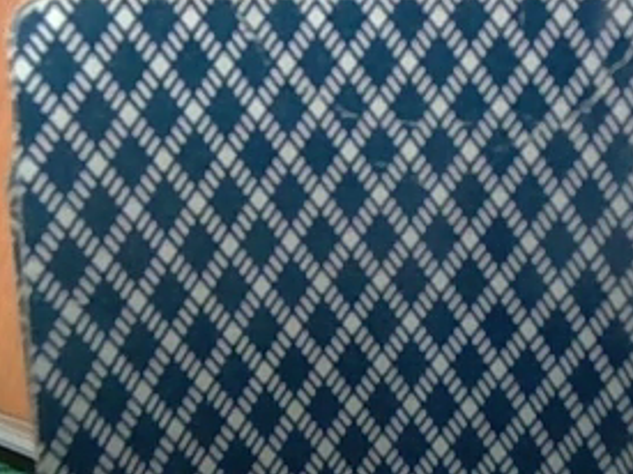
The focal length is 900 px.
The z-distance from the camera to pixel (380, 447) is 6.1 centimetres.
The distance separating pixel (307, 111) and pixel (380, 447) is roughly 2.3 centimetres.
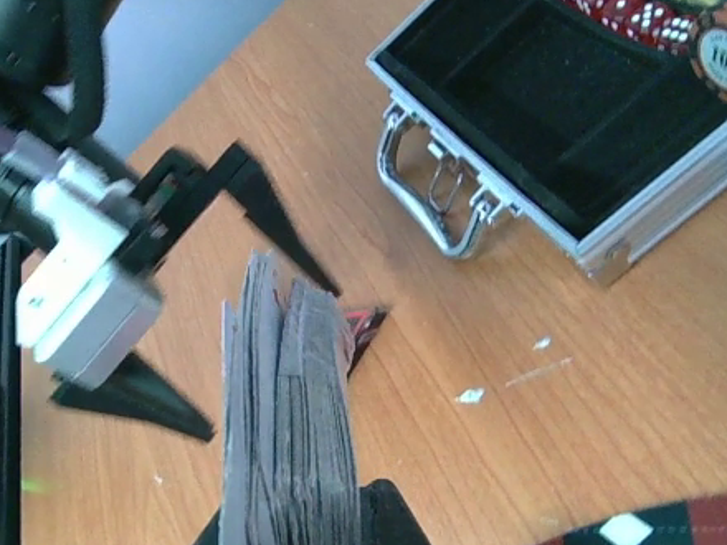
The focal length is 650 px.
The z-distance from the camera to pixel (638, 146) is 29.1 centimetres.
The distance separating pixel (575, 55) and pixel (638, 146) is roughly 7.4 centimetres.
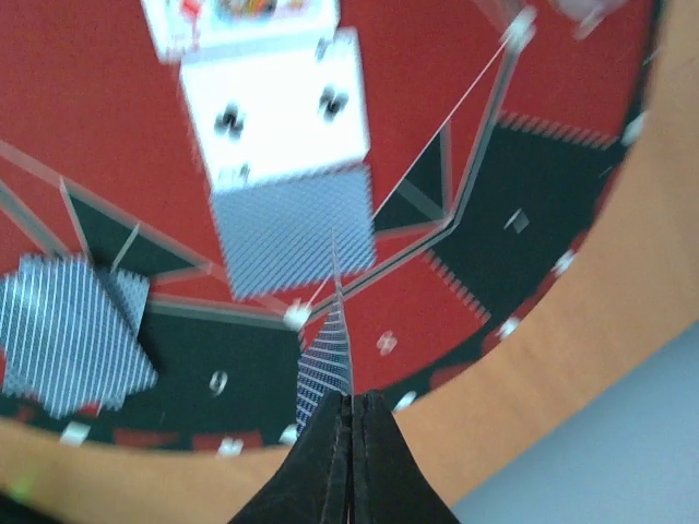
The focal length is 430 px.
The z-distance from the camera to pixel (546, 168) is 26.7 centimetres.
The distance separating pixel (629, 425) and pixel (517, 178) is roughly 28.5 centimetres.
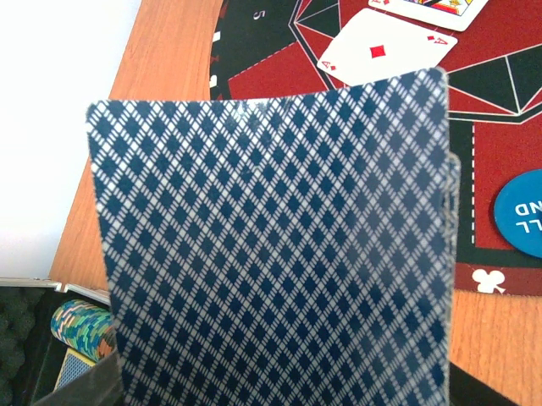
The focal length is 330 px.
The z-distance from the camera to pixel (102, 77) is 46.0 centimetres.
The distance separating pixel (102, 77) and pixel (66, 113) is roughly 7.6 centimetres.
